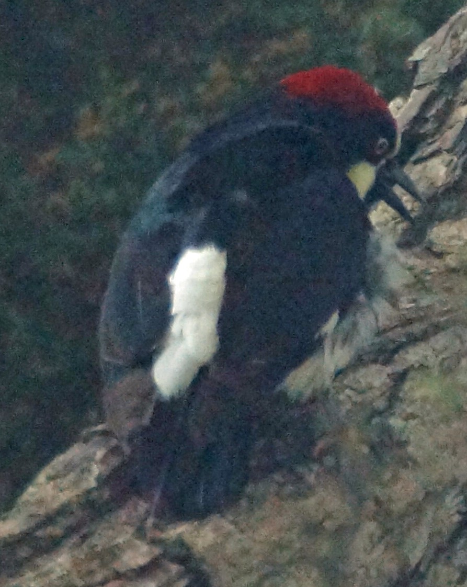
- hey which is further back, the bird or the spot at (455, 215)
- the spot at (455, 215)
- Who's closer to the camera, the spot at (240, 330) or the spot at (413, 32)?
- the spot at (240, 330)
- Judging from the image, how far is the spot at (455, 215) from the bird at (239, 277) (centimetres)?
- ~11.8 centimeters
